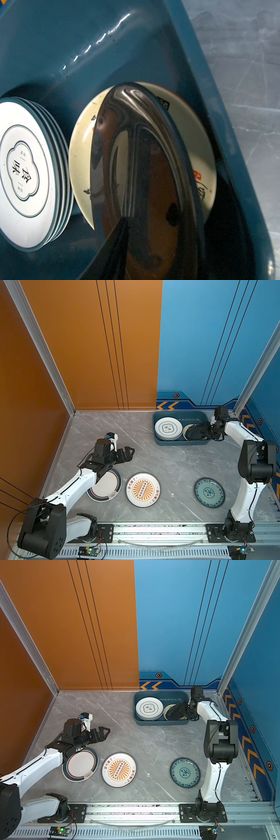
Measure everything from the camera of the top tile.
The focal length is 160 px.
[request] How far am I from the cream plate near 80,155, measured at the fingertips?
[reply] 116 millimetres.
